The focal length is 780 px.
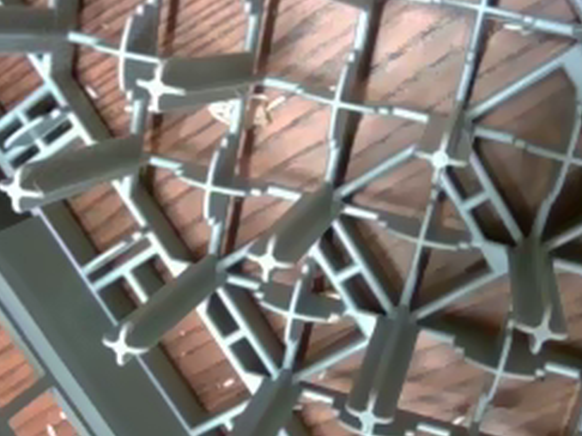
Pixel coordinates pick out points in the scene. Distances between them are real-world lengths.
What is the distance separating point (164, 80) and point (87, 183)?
0.173 ft

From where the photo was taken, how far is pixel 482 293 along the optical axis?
0.922 ft

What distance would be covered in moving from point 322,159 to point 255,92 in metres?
0.034

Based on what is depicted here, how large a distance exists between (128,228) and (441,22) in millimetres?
141

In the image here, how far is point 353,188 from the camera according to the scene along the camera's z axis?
0.280m

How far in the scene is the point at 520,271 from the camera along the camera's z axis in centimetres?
23.9

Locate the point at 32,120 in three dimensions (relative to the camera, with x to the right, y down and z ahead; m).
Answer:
(-0.098, -0.036, 0.303)

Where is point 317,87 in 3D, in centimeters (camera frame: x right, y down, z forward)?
(1.0, -4.5, 28.0)

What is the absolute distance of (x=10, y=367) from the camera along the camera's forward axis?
1.140 feet

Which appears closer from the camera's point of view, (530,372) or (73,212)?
(530,372)

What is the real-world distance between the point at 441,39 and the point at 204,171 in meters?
0.096

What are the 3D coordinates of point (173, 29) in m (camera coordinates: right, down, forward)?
(-0.042, -0.067, 0.292)

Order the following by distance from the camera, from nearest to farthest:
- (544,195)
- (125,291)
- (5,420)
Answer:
(5,420) < (544,195) < (125,291)

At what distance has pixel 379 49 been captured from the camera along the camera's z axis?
276 millimetres

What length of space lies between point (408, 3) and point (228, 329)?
0.136 m

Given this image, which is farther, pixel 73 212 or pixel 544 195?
pixel 73 212

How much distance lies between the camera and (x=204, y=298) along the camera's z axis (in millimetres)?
279

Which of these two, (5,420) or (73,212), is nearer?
(5,420)

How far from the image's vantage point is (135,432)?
28.6cm

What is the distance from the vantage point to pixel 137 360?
1.016 ft

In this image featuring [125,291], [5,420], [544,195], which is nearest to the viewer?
[5,420]

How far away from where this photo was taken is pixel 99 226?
31.4cm

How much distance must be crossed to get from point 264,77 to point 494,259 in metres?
0.102
